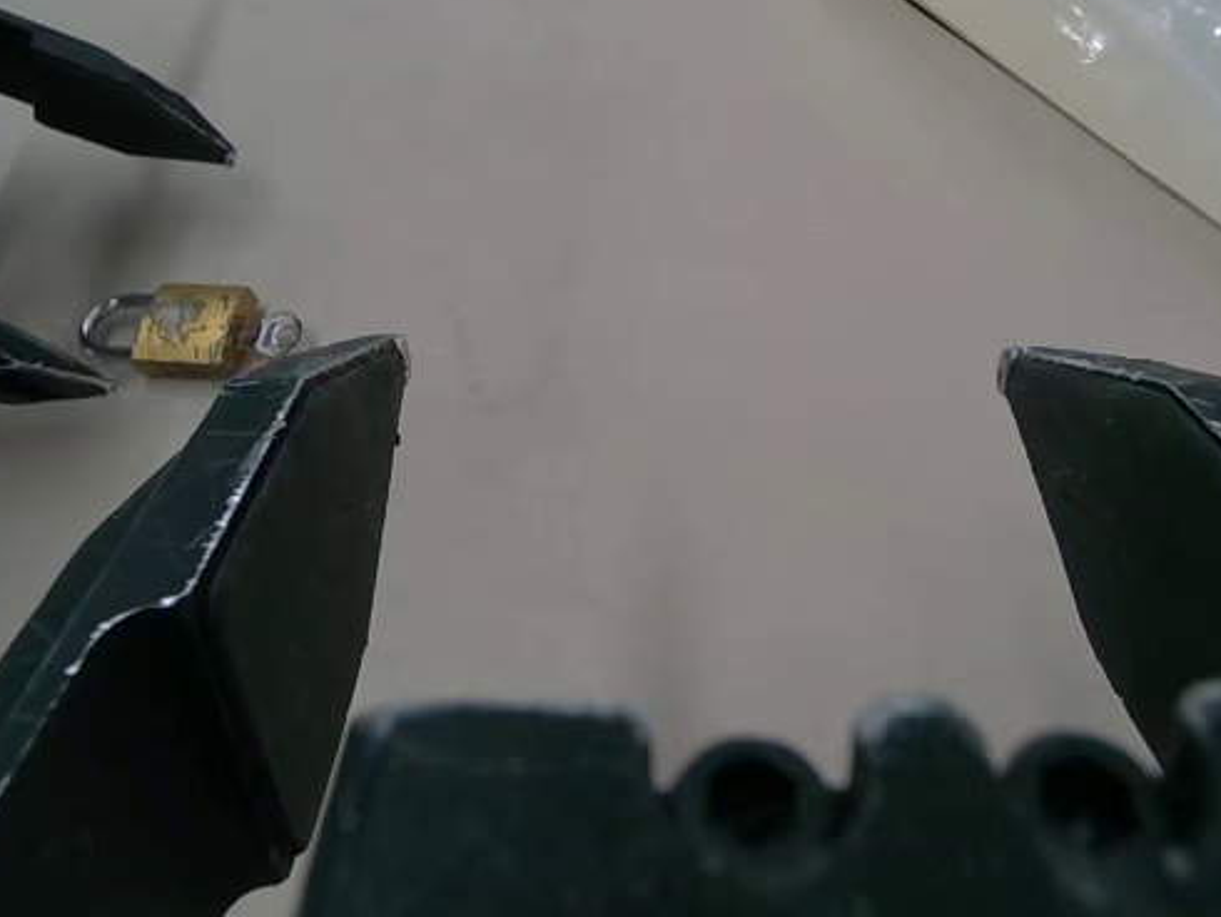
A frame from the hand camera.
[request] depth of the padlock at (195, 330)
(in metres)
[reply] About 0.227 metres.
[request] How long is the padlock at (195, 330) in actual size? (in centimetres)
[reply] About 5.3 centimetres.
